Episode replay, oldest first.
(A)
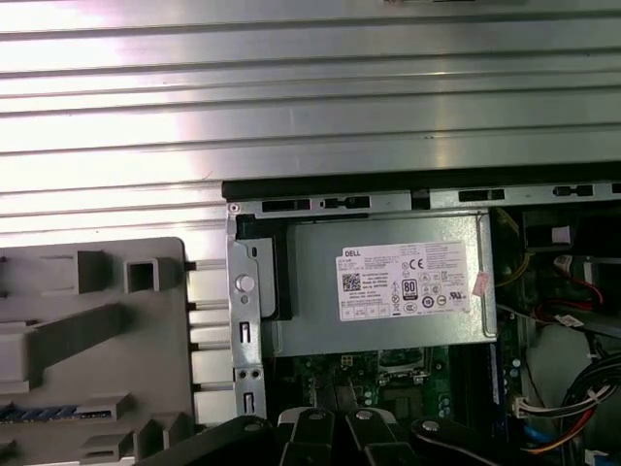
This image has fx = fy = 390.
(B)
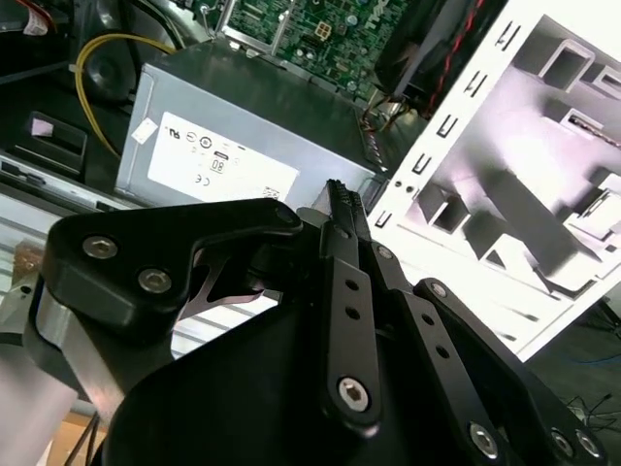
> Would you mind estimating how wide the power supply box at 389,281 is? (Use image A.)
7.7 cm.
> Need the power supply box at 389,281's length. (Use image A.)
12.0 cm.
